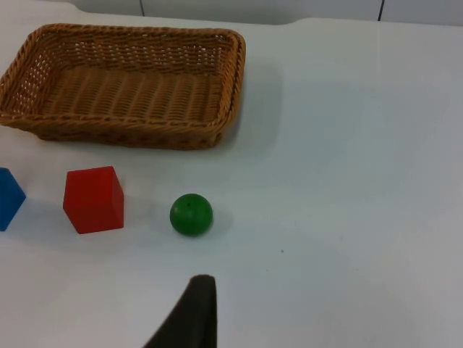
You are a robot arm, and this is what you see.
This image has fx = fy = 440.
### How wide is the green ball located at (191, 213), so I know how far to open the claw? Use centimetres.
4.4

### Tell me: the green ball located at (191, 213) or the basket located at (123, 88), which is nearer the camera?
green ball

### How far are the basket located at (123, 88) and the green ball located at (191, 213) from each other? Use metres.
0.256

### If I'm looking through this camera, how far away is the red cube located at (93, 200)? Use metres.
0.434

